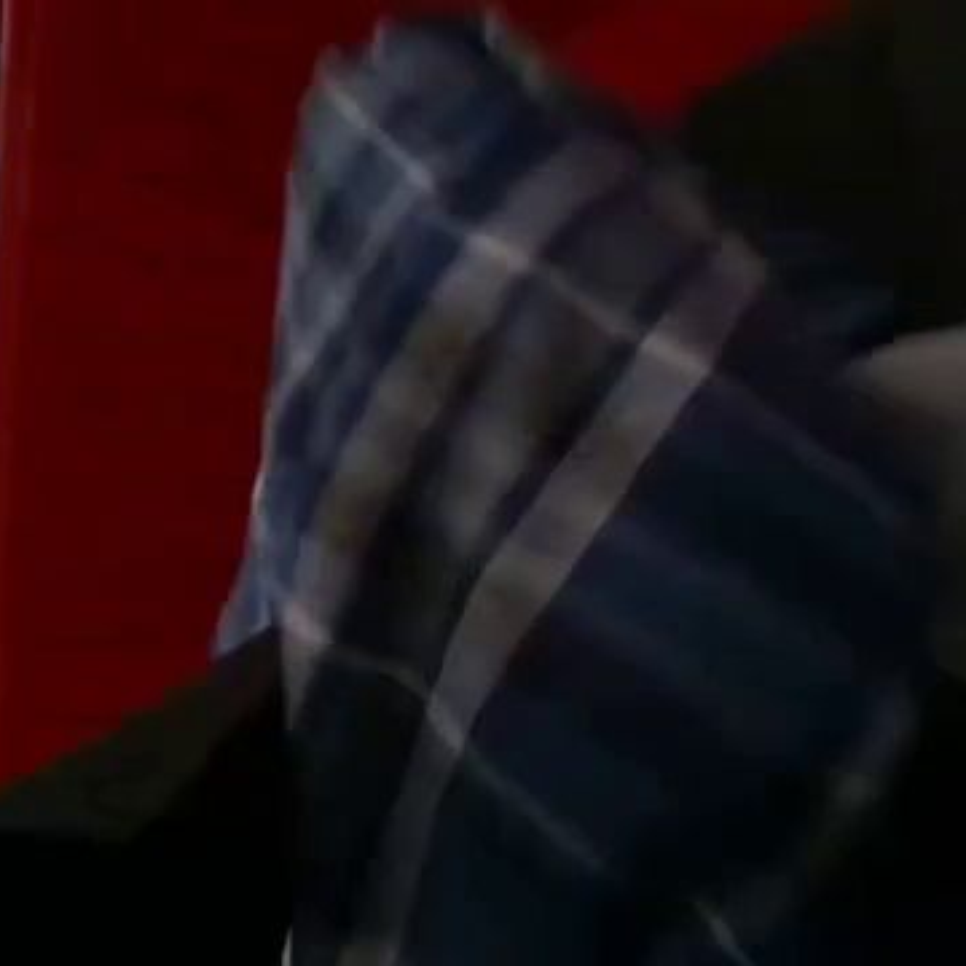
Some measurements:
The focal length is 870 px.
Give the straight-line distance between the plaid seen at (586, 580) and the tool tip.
4.4 cm
